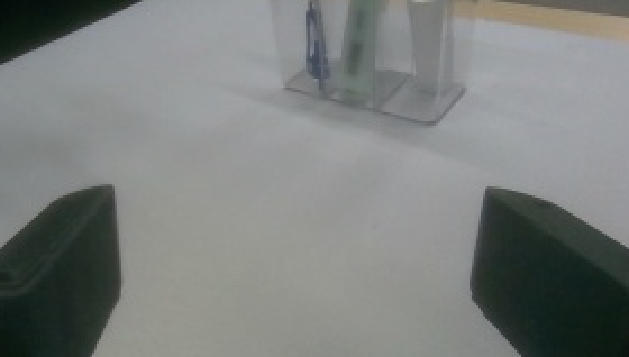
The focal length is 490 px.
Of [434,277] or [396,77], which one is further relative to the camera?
[396,77]

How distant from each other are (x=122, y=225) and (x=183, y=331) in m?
0.090

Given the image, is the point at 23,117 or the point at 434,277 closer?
the point at 434,277

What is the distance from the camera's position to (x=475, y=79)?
37.3 centimetres

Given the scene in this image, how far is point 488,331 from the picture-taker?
0.213 meters

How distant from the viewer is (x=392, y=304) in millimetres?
226

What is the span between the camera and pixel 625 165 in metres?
0.288

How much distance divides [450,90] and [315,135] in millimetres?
92

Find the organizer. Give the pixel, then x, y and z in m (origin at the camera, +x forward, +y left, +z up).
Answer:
[378, 16], at (0.303, -0.038, 0.098)

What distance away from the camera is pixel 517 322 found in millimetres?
88

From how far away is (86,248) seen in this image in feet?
0.239

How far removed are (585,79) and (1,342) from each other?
38.6cm

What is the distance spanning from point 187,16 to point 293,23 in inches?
9.36

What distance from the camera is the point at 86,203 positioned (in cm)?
7.9

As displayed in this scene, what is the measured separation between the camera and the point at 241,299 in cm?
23.2

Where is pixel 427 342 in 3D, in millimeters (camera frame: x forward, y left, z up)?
(211, -46, -68)

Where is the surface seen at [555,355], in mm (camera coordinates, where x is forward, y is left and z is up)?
(81, -37, -28)

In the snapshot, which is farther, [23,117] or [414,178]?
[23,117]
